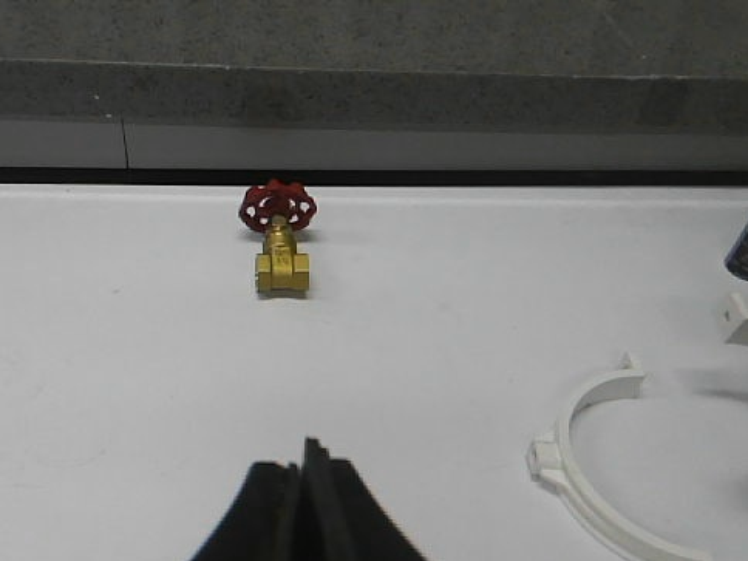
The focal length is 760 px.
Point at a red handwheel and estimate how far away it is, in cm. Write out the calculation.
Position in the image: (271, 200)
Opposite edges: (239, 208), (313, 202)
Apparent size = √((313 − 239)² + (208 − 202)²) = 74 px
Real size ≈ 5.1 cm
Distance from the camera = focal length × real size / apparent size = 760 × 5.1 / 74 = 52.4 cm
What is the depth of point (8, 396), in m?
0.43
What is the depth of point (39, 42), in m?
0.51
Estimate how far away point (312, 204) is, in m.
0.52
